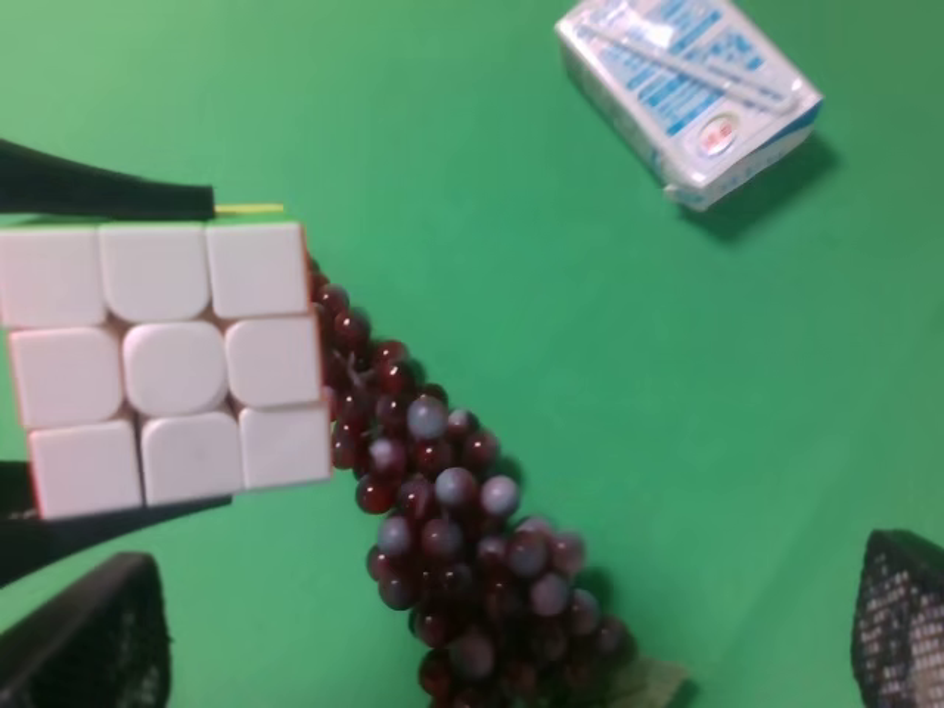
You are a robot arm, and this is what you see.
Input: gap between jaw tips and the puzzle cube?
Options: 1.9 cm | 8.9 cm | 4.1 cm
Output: 8.9 cm
